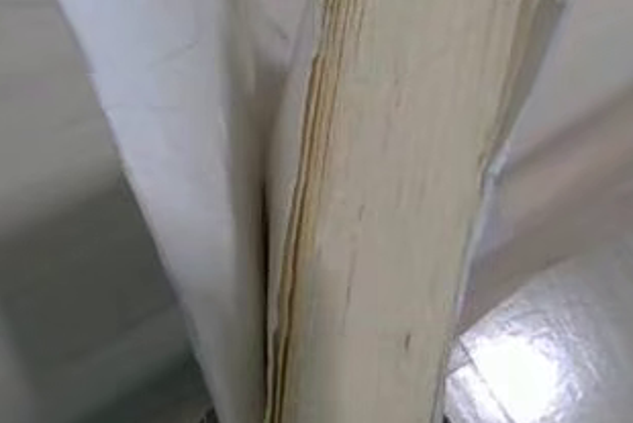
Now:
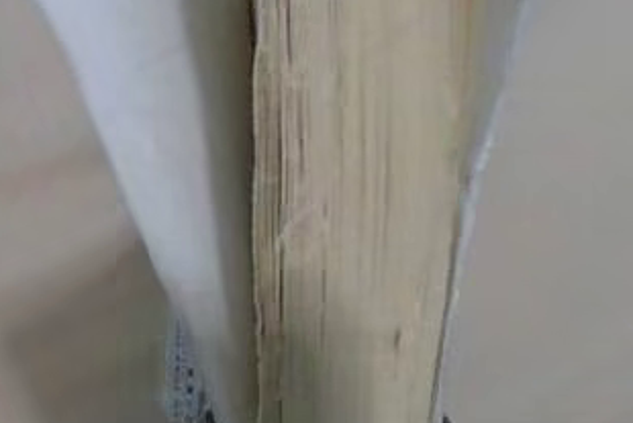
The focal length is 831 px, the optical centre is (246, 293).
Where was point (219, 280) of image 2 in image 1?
moved
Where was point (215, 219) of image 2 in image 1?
moved
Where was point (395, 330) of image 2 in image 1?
moved
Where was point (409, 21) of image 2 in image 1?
moved
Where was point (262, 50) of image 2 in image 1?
moved
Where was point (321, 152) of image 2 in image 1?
moved
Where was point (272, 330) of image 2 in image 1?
moved
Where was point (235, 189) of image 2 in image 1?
moved
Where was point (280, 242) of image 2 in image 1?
moved
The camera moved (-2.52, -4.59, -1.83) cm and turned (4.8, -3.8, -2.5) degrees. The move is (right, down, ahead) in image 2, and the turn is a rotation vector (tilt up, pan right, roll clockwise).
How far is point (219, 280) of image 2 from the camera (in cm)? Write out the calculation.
In image 1: it moved, so can't triangulate
Depth ~ 7.4 cm
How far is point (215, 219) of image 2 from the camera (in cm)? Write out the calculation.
In image 1: it moved, so can't triangulate
Depth ~ 7.5 cm
